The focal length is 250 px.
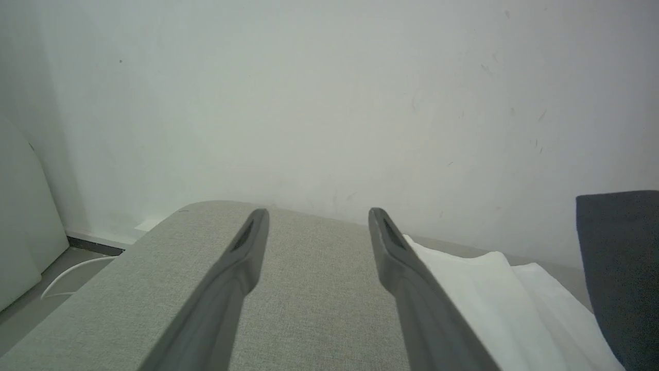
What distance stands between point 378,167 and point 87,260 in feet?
3.024

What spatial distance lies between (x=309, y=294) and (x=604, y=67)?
675 mm

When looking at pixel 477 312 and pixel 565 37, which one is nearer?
pixel 477 312

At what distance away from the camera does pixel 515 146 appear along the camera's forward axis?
0.531 meters

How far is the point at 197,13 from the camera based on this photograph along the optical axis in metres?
0.492

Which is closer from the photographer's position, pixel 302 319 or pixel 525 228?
pixel 302 319

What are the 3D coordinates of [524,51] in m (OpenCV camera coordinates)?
(0.374, -0.242, 0.457)

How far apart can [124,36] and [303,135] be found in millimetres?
440

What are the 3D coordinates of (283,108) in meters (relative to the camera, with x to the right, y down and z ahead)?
(-0.094, -0.156, 0.557)

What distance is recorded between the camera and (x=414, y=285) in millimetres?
68

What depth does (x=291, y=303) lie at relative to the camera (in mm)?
287

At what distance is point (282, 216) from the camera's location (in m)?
0.475

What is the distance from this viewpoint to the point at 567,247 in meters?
0.621

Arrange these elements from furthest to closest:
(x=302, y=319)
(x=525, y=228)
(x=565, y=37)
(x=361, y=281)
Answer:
(x=525, y=228)
(x=565, y=37)
(x=361, y=281)
(x=302, y=319)

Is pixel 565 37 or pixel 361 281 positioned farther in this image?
pixel 565 37

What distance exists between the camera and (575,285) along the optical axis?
15.80 inches

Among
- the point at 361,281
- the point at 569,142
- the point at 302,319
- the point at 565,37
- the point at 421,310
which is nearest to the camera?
the point at 421,310

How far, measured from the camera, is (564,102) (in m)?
0.484

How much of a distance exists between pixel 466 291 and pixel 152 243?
45.0 centimetres

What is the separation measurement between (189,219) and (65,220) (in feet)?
2.329

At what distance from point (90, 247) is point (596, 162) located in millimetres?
1410

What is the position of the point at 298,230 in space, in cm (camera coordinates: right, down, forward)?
(-4.8, 8.7, 43.2)

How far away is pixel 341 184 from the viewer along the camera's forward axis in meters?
0.621
